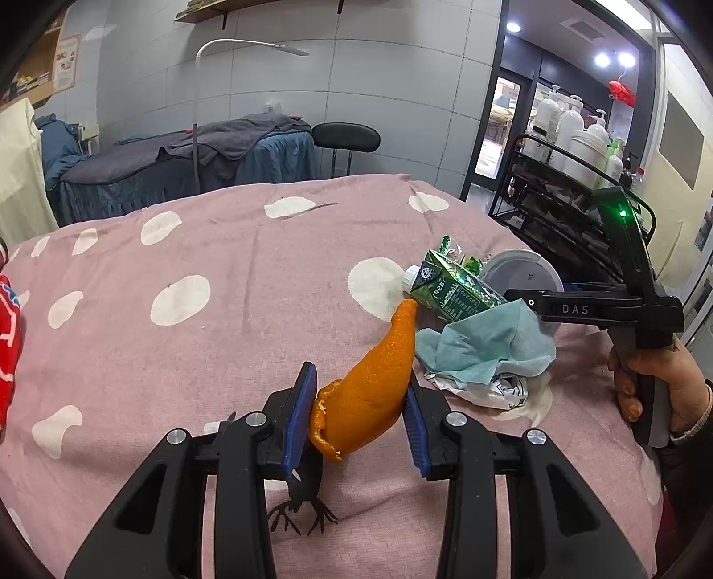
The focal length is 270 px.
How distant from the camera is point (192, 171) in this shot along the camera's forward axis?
0.675 meters

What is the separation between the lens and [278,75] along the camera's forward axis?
1.006 m

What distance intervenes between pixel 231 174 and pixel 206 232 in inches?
21.48

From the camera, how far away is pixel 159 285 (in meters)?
0.239

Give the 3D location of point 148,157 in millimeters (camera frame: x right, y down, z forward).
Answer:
(-775, -522, 688)

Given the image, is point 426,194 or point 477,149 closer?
point 426,194

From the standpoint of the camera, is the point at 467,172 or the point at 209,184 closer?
the point at 209,184

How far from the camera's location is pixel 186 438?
6.2 centimetres

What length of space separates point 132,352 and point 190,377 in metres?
0.075

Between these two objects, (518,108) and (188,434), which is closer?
(188,434)

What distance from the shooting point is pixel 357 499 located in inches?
4.30

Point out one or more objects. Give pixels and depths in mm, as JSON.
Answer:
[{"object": "bed", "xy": [222, 321], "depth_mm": 208}, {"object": "peel", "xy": [374, 392], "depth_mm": 97}]

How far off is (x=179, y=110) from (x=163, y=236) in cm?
165.8

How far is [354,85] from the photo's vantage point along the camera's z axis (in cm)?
100.5

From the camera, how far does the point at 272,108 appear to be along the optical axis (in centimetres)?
113.3

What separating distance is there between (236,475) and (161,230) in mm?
393

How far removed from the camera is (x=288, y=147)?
87.3cm

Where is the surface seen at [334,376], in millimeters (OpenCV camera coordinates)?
(-16, 53, 181)
